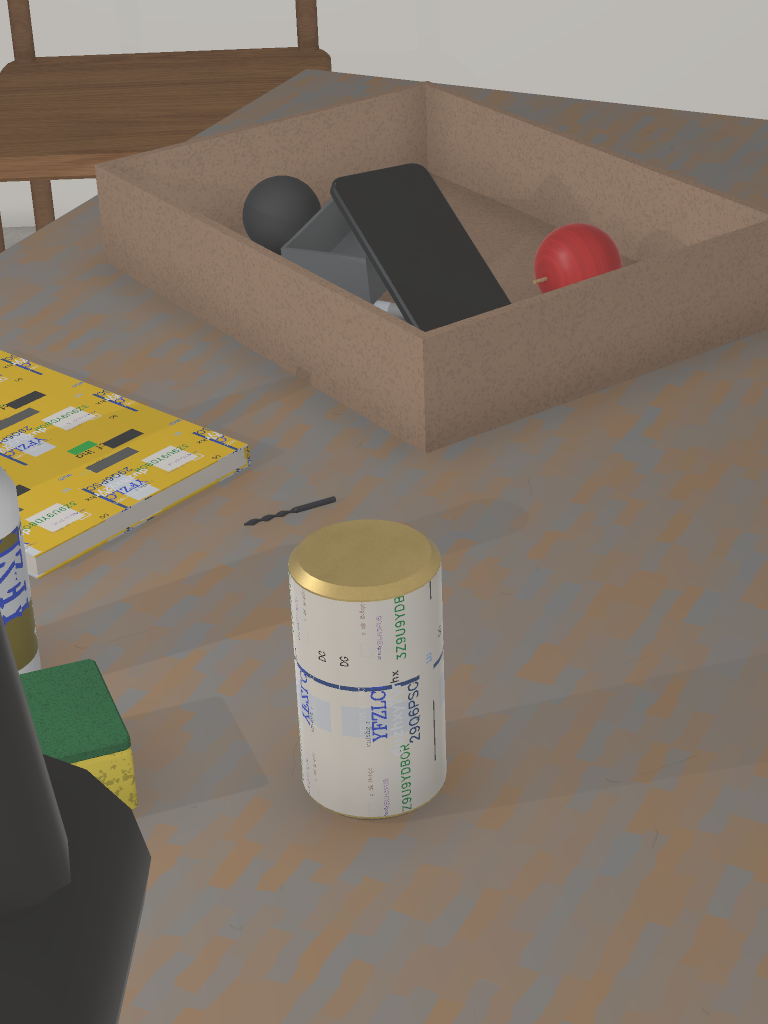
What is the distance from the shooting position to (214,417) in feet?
4.173

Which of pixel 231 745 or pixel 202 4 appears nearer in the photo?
pixel 231 745

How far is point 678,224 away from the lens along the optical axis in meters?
1.413

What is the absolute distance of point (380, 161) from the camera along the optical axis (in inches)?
63.51

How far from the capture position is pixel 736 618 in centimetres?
104.6

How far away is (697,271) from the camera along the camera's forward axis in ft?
4.256

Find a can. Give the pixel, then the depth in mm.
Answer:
(369, 667), 865 mm

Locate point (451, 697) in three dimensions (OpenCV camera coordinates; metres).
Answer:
(0.033, 0.091, 0.992)

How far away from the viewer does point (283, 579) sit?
1.096 m

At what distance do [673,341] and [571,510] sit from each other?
0.682 ft

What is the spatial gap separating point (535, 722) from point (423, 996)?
7.67 inches

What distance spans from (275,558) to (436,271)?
0.307 metres

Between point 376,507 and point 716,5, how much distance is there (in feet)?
7.732

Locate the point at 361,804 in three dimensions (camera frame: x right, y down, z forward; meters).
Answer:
(-0.010, 0.130, 0.901)

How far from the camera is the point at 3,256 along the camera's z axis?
4.998 ft

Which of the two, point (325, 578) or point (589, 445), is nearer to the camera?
point (325, 578)

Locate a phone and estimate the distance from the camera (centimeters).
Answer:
(417, 245), 135.2 centimeters

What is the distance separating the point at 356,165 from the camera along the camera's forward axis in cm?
160.1

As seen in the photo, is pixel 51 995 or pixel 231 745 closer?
pixel 51 995
